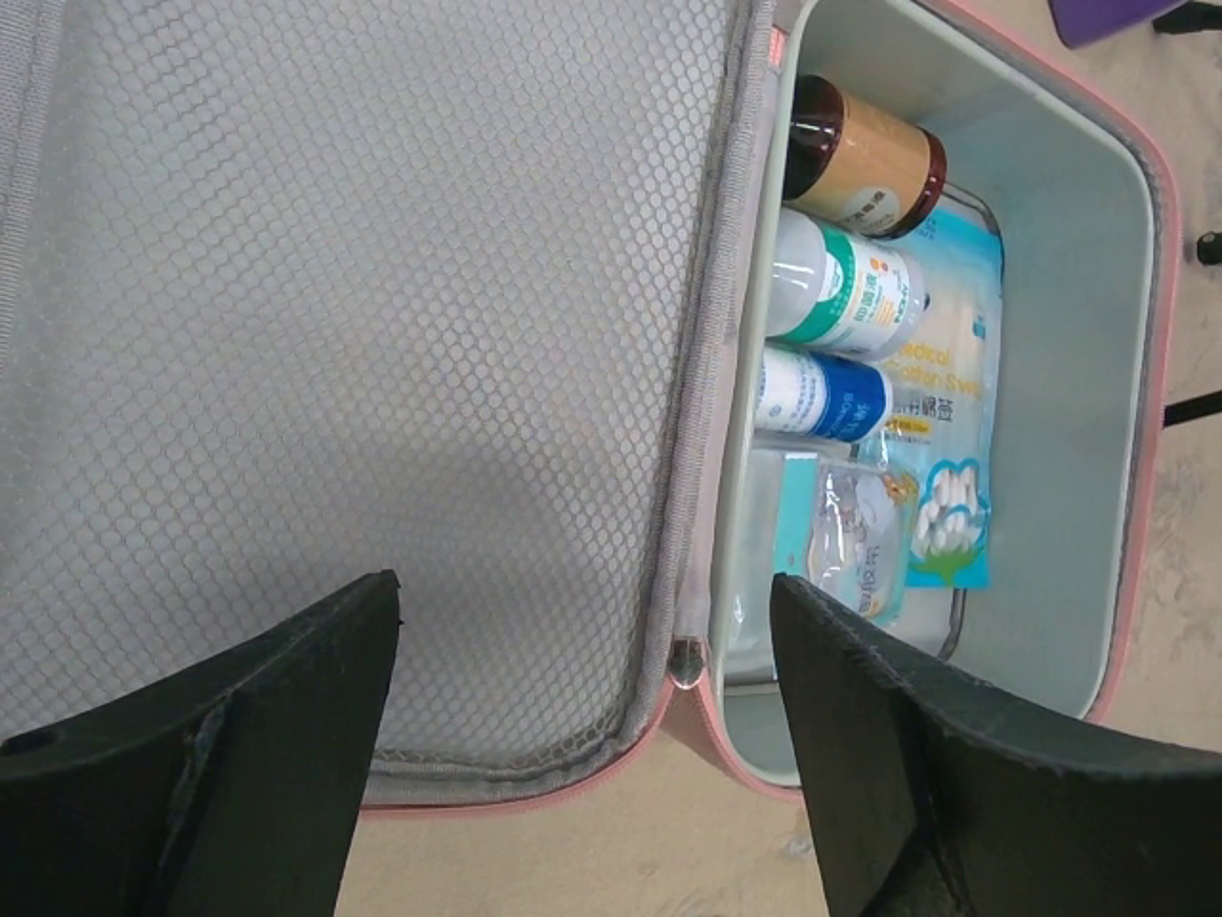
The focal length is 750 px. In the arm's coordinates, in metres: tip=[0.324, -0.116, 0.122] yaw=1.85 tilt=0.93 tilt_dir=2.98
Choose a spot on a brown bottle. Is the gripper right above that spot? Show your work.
Brown bottle: at (863, 170)
Where the gripper would land: (506, 560)
Error right in the image ~ 0.144 m
Error up in the image ~ 0.129 m
Image right, in the arm's axes = (cos(yaw), sin(yaw)) = (cos(1.85), sin(1.85)) = (-0.276, 0.961)
Image up, in the arm's axes = (-sin(yaw), cos(yaw)) = (-0.961, -0.276)
Move = error right * image right + error up * image up = 0.144 * (-0.276, 0.961) + 0.129 * (-0.961, -0.276) = (-0.164, 0.103) m
Target = tip + move = (0.324, -0.116) + (-0.164, 0.103) = (0.160, -0.013) m
Distance to move = sqrt((-0.164)**2 + 0.103**2) = 0.194 m
Lined up (within 0.02 m)? 0.194 >= 0.02, so no
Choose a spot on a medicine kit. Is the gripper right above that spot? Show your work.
Medicine kit: at (392, 285)
Where the gripper would land: (506, 560)
Error right in the image ~ -0.029 m
Error up in the image ~ 0.063 m
Image right, in the arm's axes = (cos(yaw), sin(yaw)) = (cos(1.85), sin(1.85)) = (-0.276, 0.961)
Image up, in the arm's axes = (-sin(yaw), cos(yaw)) = (-0.961, -0.276)
Move = error right * image right + error up * image up = -0.029 * (-0.276, 0.961) + 0.063 * (-0.961, -0.276) = (-0.053, -0.045) m
Target = tip + move = (0.324, -0.116) + (-0.053, -0.045) = (0.271, -0.161) m
Distance to move = sqrt((-0.053)**2 + (-0.045)**2) = 0.070 m
Lined up (within 0.02 m)? 0.070 >= 0.02, so no
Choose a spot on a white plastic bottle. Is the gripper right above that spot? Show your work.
White plastic bottle: at (846, 297)
Where the gripper would land: (506, 560)
Error right in the image ~ 0.134 m
Error up in the image ~ 0.082 m
Image right, in the arm's axes = (cos(yaw), sin(yaw)) = (cos(1.85), sin(1.85)) = (-0.276, 0.961)
Image up, in the arm's axes = (-sin(yaw), cos(yaw)) = (-0.961, -0.276)
Move = error right * image right + error up * image up = 0.134 * (-0.276, 0.961) + 0.082 * (-0.961, -0.276) = (-0.116, 0.106) m
Target = tip + move = (0.324, -0.116) + (-0.116, 0.106) = (0.208, -0.010) m
Distance to move = sqrt((-0.116)**2 + 0.106**2) = 0.157 m
Lined up (within 0.02 m)? 0.157 >= 0.02, so no
